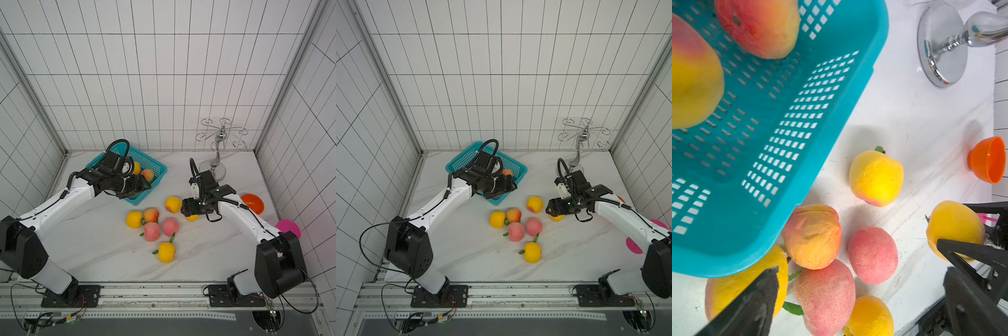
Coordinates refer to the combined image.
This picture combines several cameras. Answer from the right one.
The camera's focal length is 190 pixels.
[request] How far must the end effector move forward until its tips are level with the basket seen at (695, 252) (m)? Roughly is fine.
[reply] About 0.02 metres
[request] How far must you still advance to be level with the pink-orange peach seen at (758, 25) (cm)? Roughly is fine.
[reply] About 13 centimetres
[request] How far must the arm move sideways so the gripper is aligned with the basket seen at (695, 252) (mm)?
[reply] 100 millimetres to the left
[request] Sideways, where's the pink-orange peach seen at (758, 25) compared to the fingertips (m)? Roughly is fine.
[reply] 0.08 metres to the left
